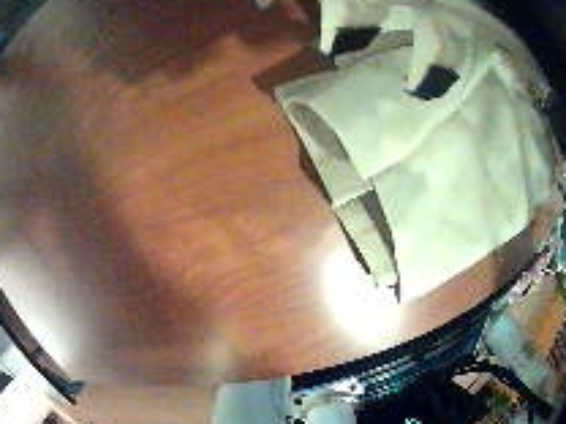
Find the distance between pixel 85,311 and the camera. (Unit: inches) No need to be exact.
Approximately 6 in.

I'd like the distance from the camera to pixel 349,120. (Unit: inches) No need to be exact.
I'd estimate 4 in.

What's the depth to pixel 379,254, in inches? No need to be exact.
Approximately 6 in.

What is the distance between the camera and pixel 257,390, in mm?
785 mm.

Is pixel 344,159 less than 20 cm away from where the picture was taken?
yes

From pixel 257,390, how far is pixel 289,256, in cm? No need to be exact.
Straight line: 107 cm.

